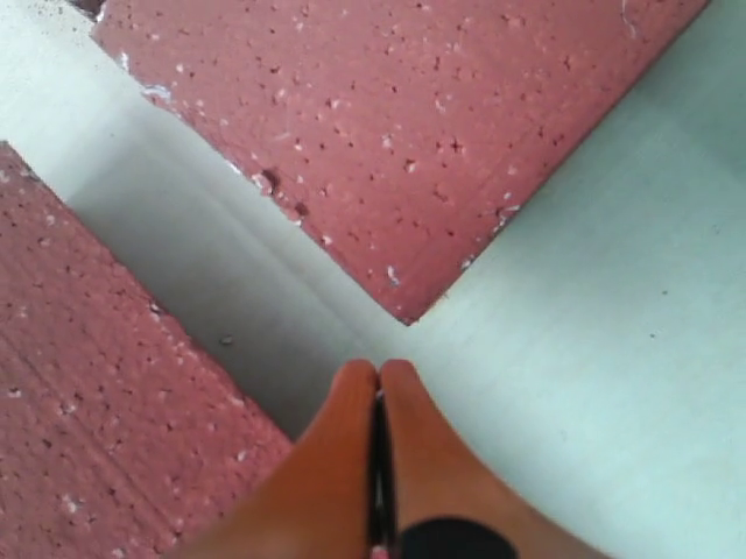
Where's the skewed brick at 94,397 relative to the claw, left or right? left
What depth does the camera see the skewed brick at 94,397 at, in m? 0.13 m
